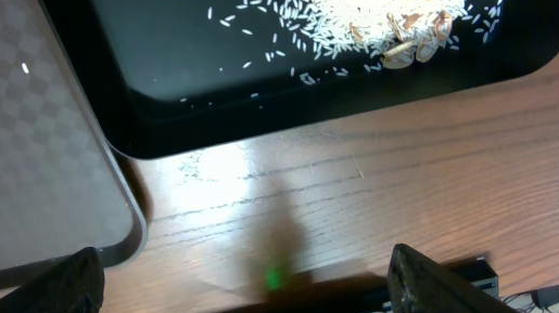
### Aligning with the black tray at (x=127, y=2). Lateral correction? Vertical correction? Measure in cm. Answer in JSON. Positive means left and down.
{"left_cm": 7.0, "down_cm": -6.3}

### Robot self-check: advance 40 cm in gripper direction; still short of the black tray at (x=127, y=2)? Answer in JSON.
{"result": false}

